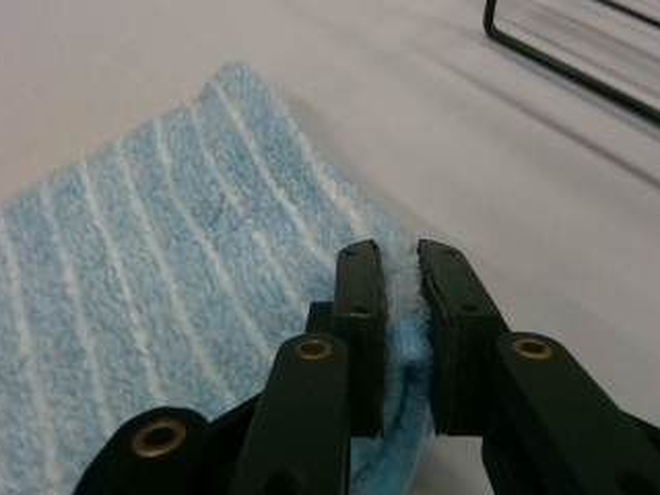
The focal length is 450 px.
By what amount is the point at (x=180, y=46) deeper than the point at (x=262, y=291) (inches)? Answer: 4.0 inches
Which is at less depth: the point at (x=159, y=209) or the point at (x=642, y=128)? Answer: the point at (x=159, y=209)
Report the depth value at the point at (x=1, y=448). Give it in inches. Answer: 4.0 inches
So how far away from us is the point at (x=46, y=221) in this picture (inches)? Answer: 5.4 inches
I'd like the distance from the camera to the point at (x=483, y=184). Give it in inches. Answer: 6.0 inches
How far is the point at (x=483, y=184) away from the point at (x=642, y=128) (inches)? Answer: 2.5 inches
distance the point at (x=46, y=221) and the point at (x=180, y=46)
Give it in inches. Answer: 4.4 inches
